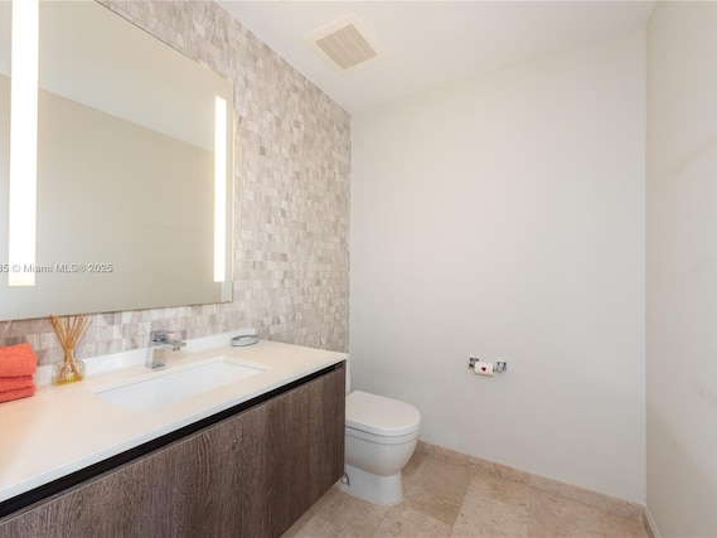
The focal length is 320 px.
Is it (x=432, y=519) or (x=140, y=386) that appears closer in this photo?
(x=140, y=386)

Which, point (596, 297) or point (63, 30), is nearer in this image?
point (63, 30)

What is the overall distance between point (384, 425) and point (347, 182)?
1695 mm

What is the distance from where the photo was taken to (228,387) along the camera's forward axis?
102cm

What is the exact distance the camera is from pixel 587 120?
1731 mm

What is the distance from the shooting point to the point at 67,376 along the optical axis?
102 centimetres

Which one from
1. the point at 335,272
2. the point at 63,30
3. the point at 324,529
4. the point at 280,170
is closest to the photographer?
the point at 63,30

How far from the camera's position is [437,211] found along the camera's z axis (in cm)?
214

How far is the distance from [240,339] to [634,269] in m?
1.96

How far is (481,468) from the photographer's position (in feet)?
6.44

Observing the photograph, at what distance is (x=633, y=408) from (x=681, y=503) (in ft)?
1.55

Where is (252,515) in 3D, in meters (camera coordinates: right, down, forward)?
(-0.32, 0.76, 0.99)

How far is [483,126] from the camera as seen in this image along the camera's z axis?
2002 millimetres

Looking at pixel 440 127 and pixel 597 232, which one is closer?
pixel 597 232

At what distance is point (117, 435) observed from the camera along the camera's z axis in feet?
2.33

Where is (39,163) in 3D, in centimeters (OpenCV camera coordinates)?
(-99, -33, 99)

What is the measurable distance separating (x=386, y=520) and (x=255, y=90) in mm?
2262

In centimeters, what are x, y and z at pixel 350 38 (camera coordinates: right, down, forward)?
(-4, -122, 172)

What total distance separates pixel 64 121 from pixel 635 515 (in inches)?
115

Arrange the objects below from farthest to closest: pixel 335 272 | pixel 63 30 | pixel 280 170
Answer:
pixel 335 272 → pixel 280 170 → pixel 63 30

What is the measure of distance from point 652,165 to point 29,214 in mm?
2431

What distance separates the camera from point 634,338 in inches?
63.6

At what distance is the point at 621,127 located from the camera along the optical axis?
1653 millimetres
